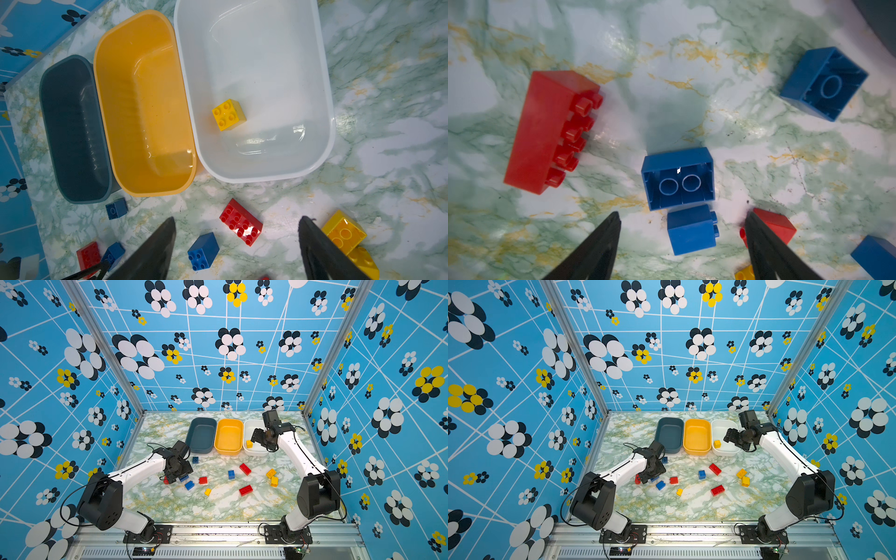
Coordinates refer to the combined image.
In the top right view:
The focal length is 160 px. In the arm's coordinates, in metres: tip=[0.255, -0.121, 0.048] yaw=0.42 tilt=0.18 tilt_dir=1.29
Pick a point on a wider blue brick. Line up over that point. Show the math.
Wider blue brick: pixel (678, 178)
Going straight down, the gripper lands at: (676, 193)
Offset right in the picture ≈ 0.002 m
Offset up in the picture ≈ 0.010 m
Picture right, in the arm's axes = (cos(yaw), sin(yaw)) = (cos(0.42), sin(0.42)) = (0.913, 0.408)
Picture up, in the arm's axes = (-sin(yaw), cos(yaw)) = (-0.408, 0.913)
Move = offset right × picture right + offset up × picture up = 0.002 × (0.913, 0.408) + 0.010 × (-0.408, 0.913) = (-0.002, 0.010) m
Target = tip + move = (0.255, -0.121) + (-0.002, 0.010) = (0.253, -0.111) m
Distance to move = √((-0.002)² + 0.010²) = 0.010 m
Lined up already (within 0.02 m)? 0.010 < 0.02, so yes
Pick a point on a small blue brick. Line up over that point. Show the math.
Small blue brick: pixel (691, 230)
Going straight down, the gripper lands at: (676, 193)
Offset right in the picture ≈ 0.013 m
Offset up in the picture ≈ -0.041 m
Picture right, in the arm's axes = (cos(yaw), sin(yaw)) = (cos(0.42), sin(0.42)) = (0.913, 0.408)
Picture up, in the arm's axes = (-sin(yaw), cos(yaw)) = (-0.408, 0.913)
Move = offset right × picture right + offset up × picture up = 0.013 × (0.913, 0.408) + (-0.041) × (-0.408, 0.913) = (0.029, -0.032) m
Target = tip + move = (0.255, -0.121) + (0.029, -0.032) = (0.284, -0.153) m
Distance to move = √(0.029² + (-0.032)²) = 0.043 m
Lined up already (within 0.02 m)? 0.043 ≥ 0.02, so no
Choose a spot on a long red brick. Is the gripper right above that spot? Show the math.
Long red brick: pixel (549, 130)
Going straight down, the gripper lands at: (676, 193)
Offset right in the picture ≈ -0.067 m
Offset up in the picture ≈ 0.051 m
Picture right, in the arm's axes = (cos(yaw), sin(yaw)) = (cos(0.42), sin(0.42)) = (0.913, 0.408)
Picture up, in the arm's axes = (-sin(yaw), cos(yaw)) = (-0.408, 0.913)
Move = offset right × picture right + offset up × picture up = -0.067 × (0.913, 0.408) + 0.051 × (-0.408, 0.913) = (-0.082, 0.019) m
Target = tip + move = (0.255, -0.121) + (-0.082, 0.019) = (0.173, -0.102) m
Distance to move = √((-0.082)² + 0.019²) = 0.084 m
Lined up (within 0.02 m)? 0.084 ≥ 0.02, so no
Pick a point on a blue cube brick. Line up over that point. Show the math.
Blue cube brick: pixel (824, 83)
Going straight down, the gripper lands at: (676, 193)
Offset right in the picture ≈ 0.092 m
Offset up in the picture ≈ 0.072 m
Picture right, in the arm's axes = (cos(yaw), sin(yaw)) = (cos(0.42), sin(0.42)) = (0.913, 0.408)
Picture up, in the arm's axes = (-sin(yaw), cos(yaw)) = (-0.408, 0.913)
Move = offset right × picture right + offset up × picture up = 0.092 × (0.913, 0.408) + 0.072 × (-0.408, 0.913) = (0.055, 0.103) m
Target = tip + move = (0.255, -0.121) + (0.055, 0.103) = (0.310, -0.018) m
Distance to move = √(0.055² + 0.103²) = 0.117 m
Lined up already (within 0.02 m)? 0.117 ≥ 0.02, so no
